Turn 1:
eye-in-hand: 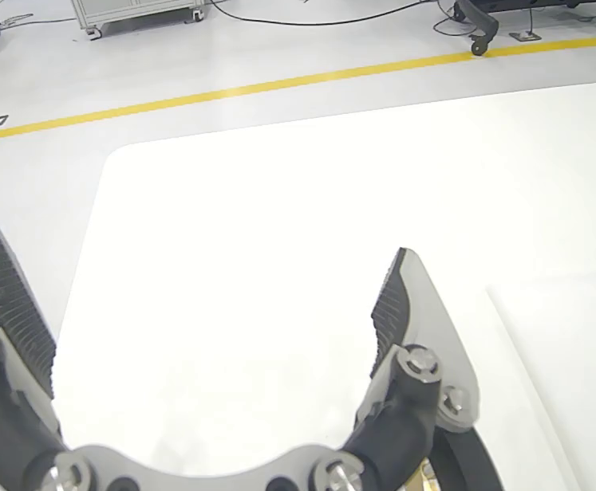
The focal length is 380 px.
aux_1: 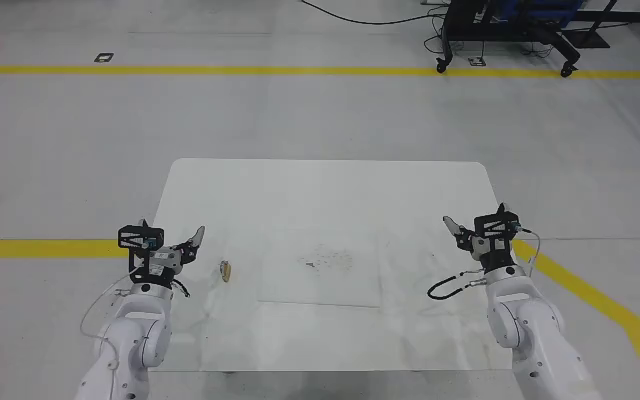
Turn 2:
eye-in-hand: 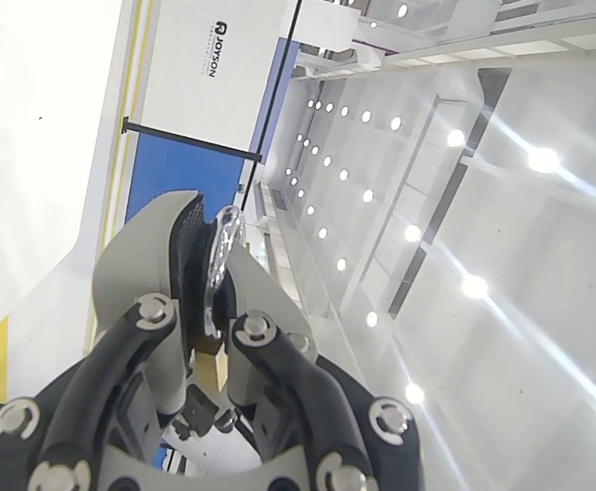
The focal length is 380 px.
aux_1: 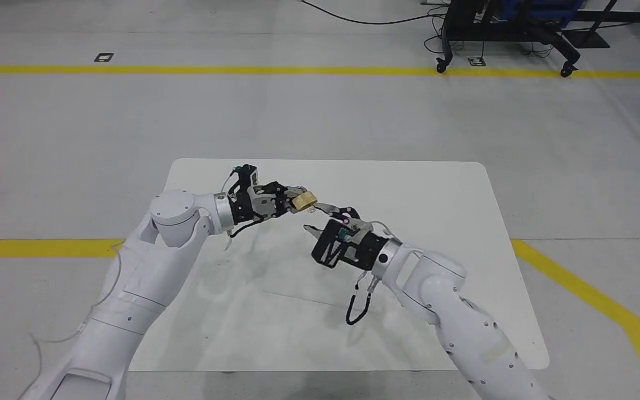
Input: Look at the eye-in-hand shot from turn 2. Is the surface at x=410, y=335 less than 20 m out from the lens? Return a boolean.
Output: true
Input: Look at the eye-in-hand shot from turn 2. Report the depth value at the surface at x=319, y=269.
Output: 11.17 m
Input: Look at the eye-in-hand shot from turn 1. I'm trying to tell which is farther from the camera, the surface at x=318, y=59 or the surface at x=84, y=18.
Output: the surface at x=84, y=18
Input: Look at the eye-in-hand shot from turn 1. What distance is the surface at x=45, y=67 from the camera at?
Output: 2.30 m
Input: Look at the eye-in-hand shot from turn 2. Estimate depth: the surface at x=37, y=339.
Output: 2.46 m
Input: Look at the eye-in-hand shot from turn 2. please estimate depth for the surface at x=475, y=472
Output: 7.90 m
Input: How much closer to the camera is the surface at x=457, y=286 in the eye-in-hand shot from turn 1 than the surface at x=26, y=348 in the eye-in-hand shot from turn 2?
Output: 1.99 m
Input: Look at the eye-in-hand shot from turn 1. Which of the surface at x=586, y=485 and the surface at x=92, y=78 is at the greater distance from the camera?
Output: the surface at x=92, y=78
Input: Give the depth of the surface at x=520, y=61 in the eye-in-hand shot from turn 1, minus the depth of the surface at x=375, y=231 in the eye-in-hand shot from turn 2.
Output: -7.97 m
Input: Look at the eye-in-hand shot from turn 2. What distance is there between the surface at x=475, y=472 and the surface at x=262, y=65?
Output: 8.30 m
